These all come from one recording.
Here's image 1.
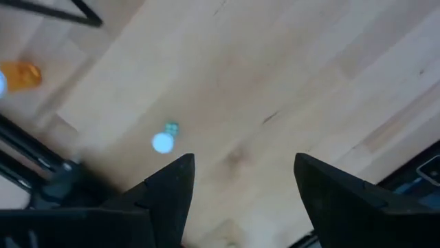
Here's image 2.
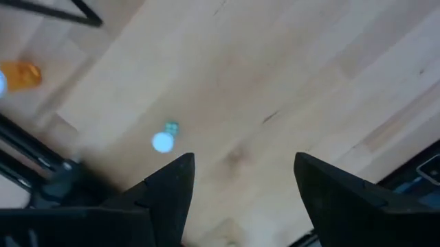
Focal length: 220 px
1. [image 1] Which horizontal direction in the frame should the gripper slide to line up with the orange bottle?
left
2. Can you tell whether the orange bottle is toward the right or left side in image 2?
left
